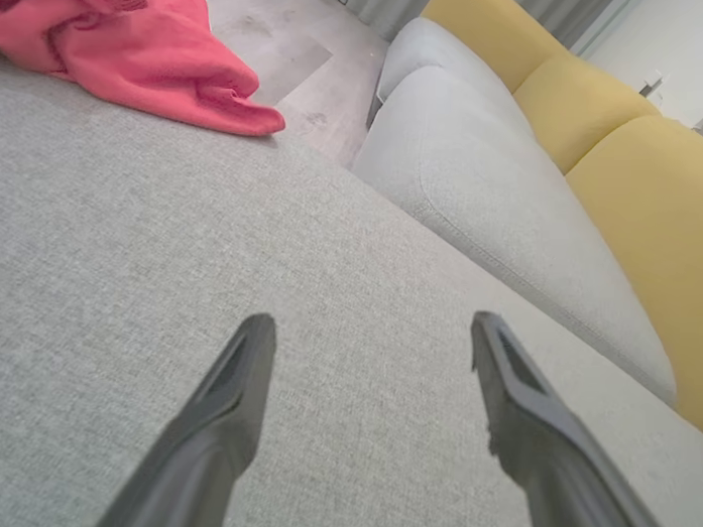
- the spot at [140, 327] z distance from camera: 18.3 cm
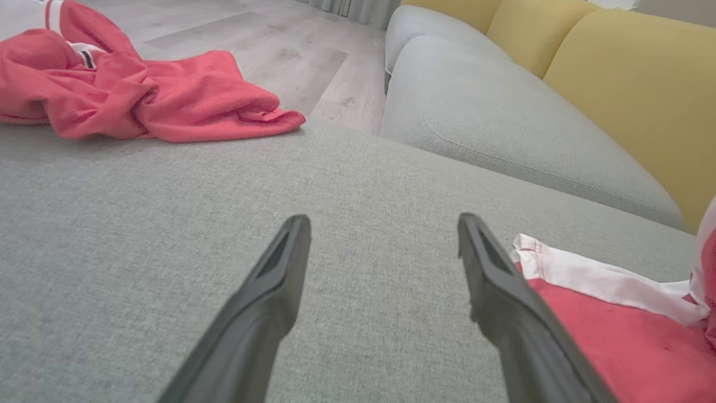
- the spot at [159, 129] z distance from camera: 29.4 cm
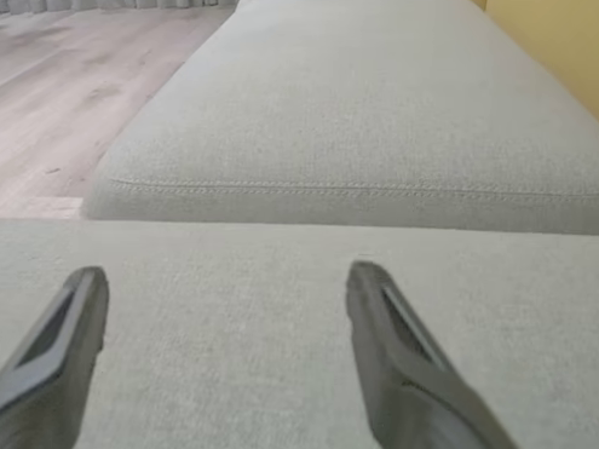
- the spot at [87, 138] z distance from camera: 161.6 cm
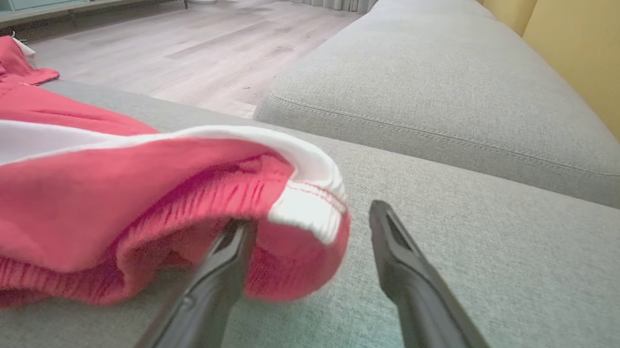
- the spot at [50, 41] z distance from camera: 169.4 cm
